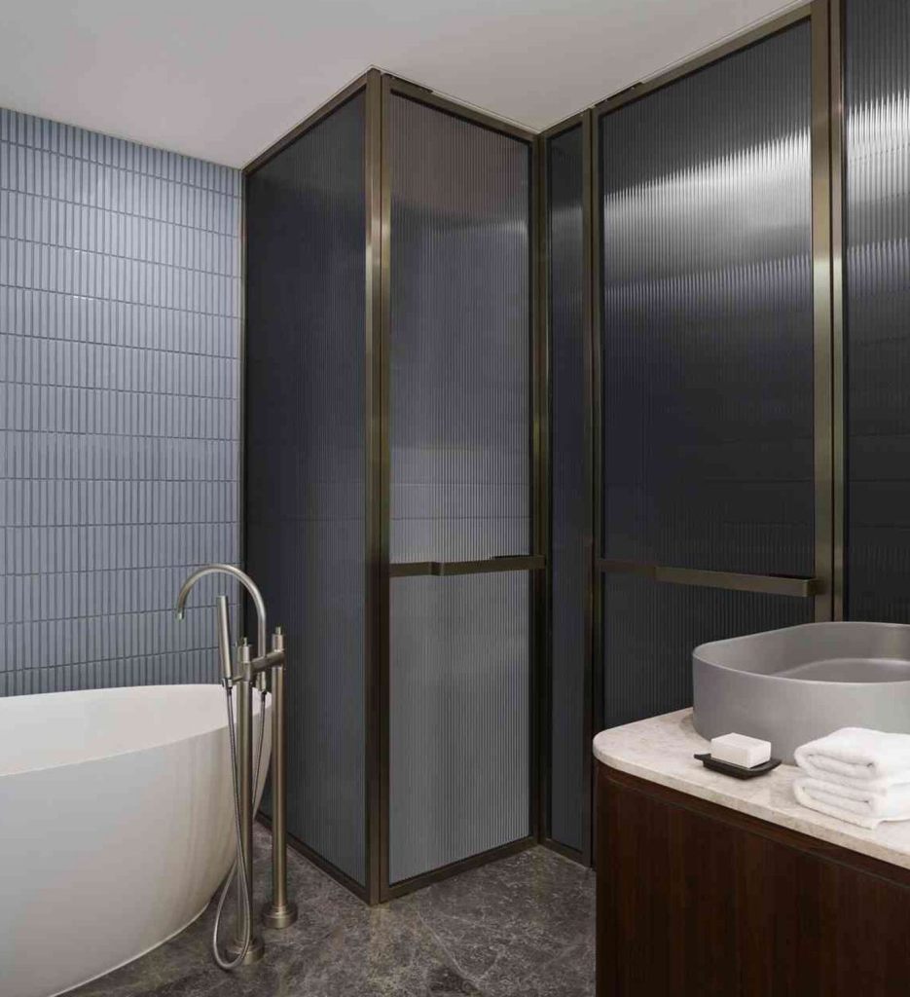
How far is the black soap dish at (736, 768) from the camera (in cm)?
144.4
